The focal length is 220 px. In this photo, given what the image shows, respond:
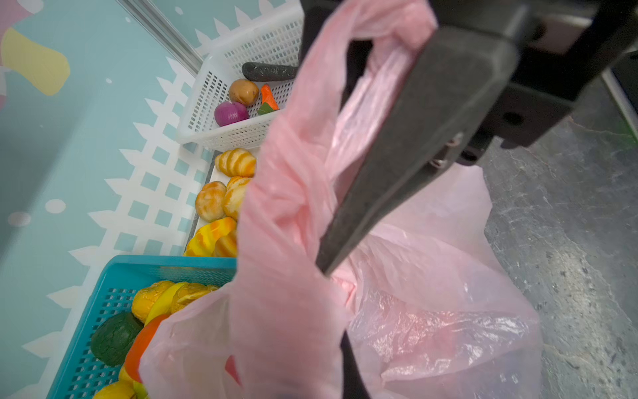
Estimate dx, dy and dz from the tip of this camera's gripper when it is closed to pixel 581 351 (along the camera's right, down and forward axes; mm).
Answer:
(244, 89, 116)

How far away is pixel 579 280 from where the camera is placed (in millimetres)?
228

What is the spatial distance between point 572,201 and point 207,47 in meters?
0.729

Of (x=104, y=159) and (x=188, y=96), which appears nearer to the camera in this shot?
(x=104, y=159)

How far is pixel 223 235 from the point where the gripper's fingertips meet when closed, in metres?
0.362

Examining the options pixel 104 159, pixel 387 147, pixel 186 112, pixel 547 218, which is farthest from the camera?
pixel 186 112

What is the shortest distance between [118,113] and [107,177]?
11.9 cm

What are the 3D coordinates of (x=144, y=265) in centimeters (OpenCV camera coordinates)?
(-28.7, 11.0, 35.8)

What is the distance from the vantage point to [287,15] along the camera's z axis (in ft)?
1.522

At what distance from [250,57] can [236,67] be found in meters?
0.052

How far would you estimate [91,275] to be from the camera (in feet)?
1.233

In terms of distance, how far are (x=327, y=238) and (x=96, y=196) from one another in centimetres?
51.2

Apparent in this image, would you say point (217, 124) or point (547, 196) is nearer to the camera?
point (547, 196)

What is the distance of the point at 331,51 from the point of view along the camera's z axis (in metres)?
0.062

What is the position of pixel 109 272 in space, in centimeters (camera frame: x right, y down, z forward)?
(-36.6, 12.8, 38.0)

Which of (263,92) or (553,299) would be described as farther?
(263,92)

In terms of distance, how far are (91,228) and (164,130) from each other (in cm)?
23.0

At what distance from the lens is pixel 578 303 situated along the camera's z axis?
22.2 cm

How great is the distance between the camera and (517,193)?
27.7 centimetres

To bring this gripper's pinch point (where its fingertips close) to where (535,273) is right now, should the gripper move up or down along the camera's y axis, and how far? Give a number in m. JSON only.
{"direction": "down", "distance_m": 0.032}

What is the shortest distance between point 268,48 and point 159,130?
30.4 centimetres

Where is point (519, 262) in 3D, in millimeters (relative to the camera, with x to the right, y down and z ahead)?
(222, 74, 252)

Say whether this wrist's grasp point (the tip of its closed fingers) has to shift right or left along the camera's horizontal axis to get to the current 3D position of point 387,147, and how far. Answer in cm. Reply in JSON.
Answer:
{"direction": "right", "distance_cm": 1.9}

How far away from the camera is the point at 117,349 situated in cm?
33.4

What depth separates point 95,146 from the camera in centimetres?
39.6

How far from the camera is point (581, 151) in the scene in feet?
0.876

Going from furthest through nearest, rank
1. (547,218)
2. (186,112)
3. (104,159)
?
(186,112) → (104,159) → (547,218)
